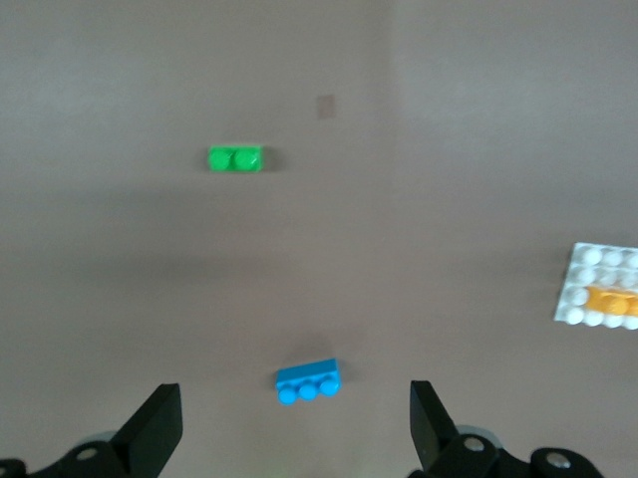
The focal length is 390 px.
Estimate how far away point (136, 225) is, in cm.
54.9
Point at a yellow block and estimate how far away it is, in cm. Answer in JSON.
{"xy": [612, 299], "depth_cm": 54.3}
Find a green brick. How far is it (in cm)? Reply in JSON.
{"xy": [235, 157], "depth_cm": 48.2}
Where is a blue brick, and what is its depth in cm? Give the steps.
Pixel: (308, 380)
Opposite edges: (275, 389), (340, 375)
Size in pixels = √((340 − 275)² + (389 − 375)²) = 66 px
True size ≈ 9.8 cm
Depth = focal length × true size ÷ size in pixels = 390 × 9.8 ÷ 66 = 57.9 cm
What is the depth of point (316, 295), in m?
0.583
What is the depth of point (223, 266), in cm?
56.8
